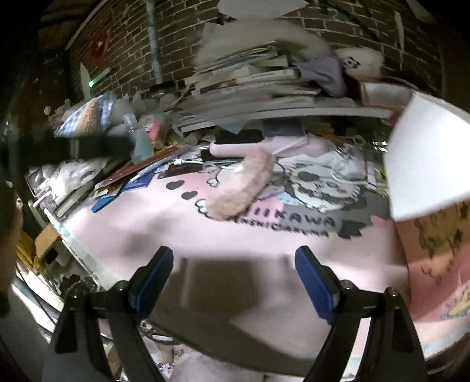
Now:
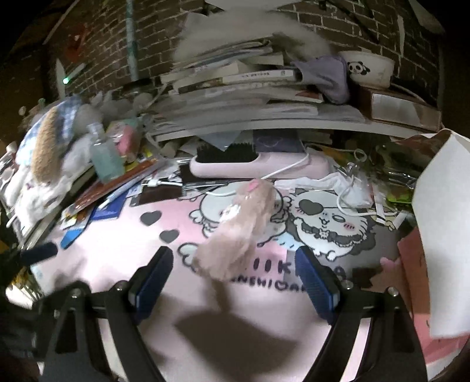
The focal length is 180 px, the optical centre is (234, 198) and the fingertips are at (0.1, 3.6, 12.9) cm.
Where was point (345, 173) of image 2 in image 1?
[341, 152]
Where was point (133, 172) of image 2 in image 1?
[161, 154]
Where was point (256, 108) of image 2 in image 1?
[263, 101]
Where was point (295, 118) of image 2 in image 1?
[295, 108]
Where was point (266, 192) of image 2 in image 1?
[265, 156]
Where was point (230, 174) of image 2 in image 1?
[241, 153]
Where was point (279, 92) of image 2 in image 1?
[282, 88]
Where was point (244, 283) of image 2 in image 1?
[245, 224]
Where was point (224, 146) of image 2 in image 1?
[236, 130]
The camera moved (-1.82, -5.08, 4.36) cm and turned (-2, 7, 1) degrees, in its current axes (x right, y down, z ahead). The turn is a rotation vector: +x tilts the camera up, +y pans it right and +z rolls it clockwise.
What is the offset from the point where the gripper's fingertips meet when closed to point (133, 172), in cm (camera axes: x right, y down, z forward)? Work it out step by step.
Match in image 1: (161, 154)
Lens distortion: large, but it has little effect on this depth
Without the rotation = (161, 154) rotated by (2, -7, -1) degrees = (132, 146)
Parallax in y = 146 - 172 = -26 px
Pixels from centre = 146 - 198 = -52 px
Depth = (focal length * move down - pixels from centre * move ahead) / parallax = (180 * (-5.08) - (-52) * 4.36) / (-26) = (-914.4 - (-226.72)) / (-26) = -687.68 / (-26) = 26.4 cm
Right of the camera ~ -17.0 cm
Down from the camera ~ -4.4 cm
Offset = (right, down, depth) - fingertips = (-17.0, -4.4, 26.4) - (0.1, 3.6, 12.9) = (-17.1, -8.0, 13.5) cm
Between the fingers? no
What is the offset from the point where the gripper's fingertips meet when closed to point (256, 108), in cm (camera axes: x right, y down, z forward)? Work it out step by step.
Match in image 1: (263, 101)
Lens distortion: too large to triangulate
Estimated depth ~ 23.5 cm
Right of the camera ~ 3.1 cm
Down from the camera ~ -13.1 cm
Offset = (right, down, depth) - fingertips = (3.1, -13.1, 23.5) - (0.1, 3.6, 12.9) = (3.0, -16.7, 10.6) cm
Between the fingers? no
